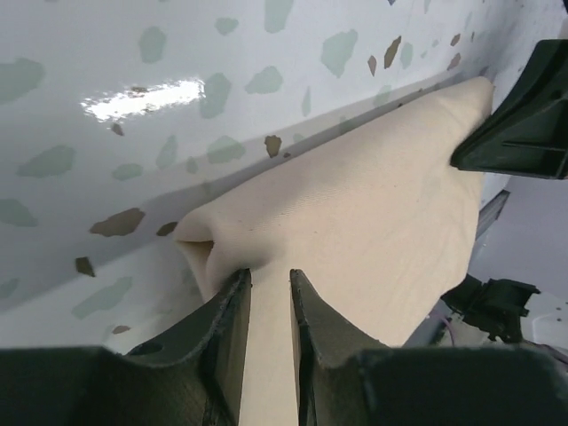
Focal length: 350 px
Operator: Please report the distance between the lens and pixel (x=330, y=104).
Robot: 19.6 centimetres
Operator: closest to cam between pixel (x=25, y=263) and pixel (x=421, y=153)?
Robot: pixel (x=25, y=263)
Operator: In this photo, does pixel (x=355, y=145) lie less than 10 centimetres from the point the shot was taken from? Yes or no?
Robot: no
